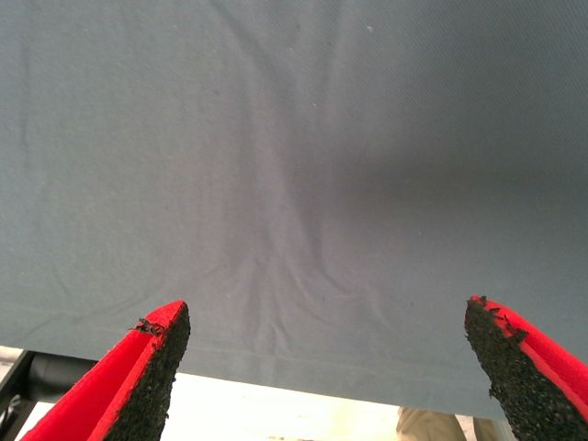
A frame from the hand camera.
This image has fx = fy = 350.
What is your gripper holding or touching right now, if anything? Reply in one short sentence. My gripper doesn't appear to be holding anything.
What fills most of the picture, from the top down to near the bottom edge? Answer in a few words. A wrinkled grey fabric surface
Which is the more faraway one, the spot at <46, 375> or the spot at <141, 391>? spot at <46, 375>
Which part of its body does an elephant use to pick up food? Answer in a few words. Its trunk
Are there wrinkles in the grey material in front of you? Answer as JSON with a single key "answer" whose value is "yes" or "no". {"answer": "yes"}
